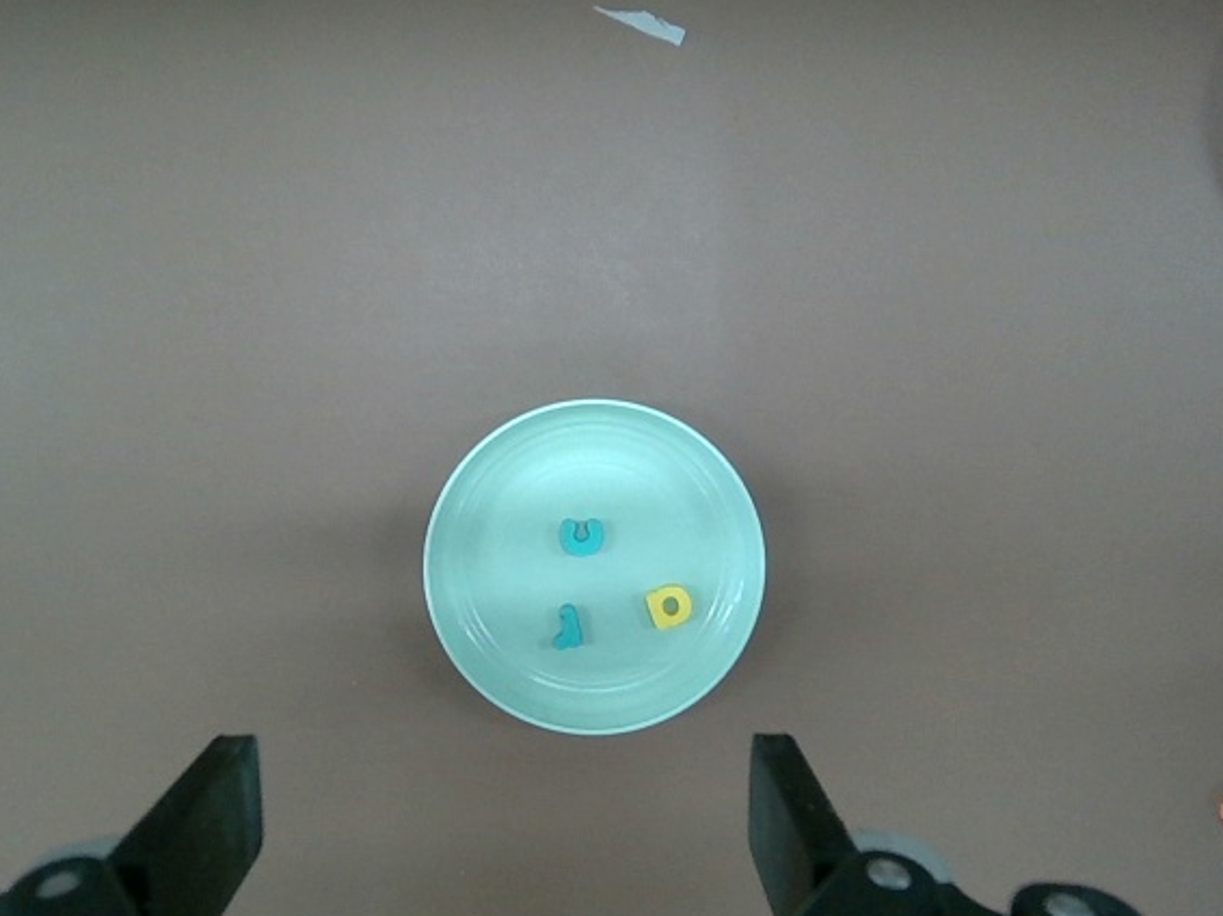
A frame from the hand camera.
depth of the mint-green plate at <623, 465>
about 50 centimeters
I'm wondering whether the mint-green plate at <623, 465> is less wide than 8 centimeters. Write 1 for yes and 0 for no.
0
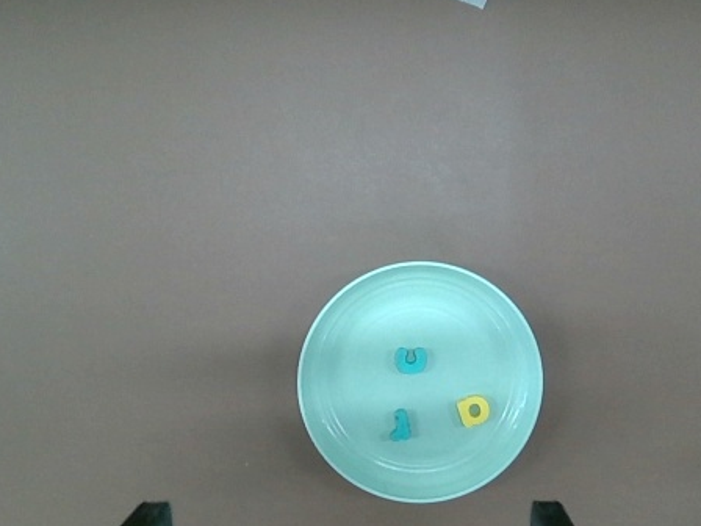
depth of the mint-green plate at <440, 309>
about 50 centimeters
